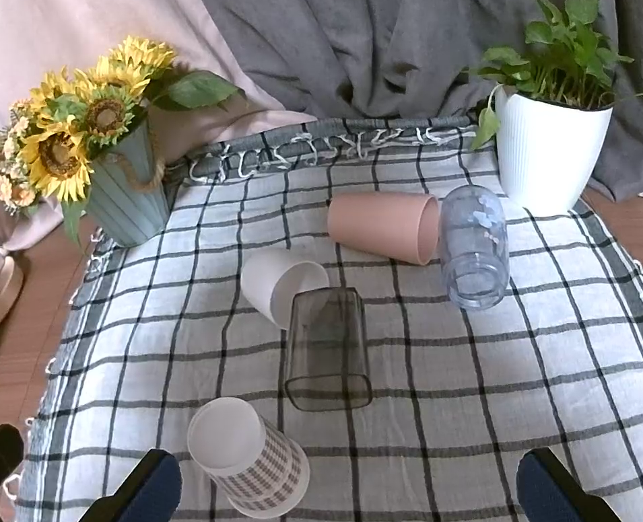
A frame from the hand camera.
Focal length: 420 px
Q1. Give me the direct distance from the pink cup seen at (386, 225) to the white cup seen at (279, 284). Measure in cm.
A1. The actual distance between the pink cup seen at (386, 225) and the white cup seen at (279, 284) is close to 12.4 cm.

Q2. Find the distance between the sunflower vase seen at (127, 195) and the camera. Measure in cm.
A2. The distance between the lens and the sunflower vase seen at (127, 195) is 50.2 cm.

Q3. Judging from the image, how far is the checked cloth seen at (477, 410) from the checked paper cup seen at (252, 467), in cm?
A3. distance from the checked cloth seen at (477, 410) to the checked paper cup seen at (252, 467) is roughly 19.0 cm

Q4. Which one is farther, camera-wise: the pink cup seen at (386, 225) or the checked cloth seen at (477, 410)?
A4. From the camera's viewpoint, the farther of the pink cup seen at (386, 225) and the checked cloth seen at (477, 410) is the pink cup.

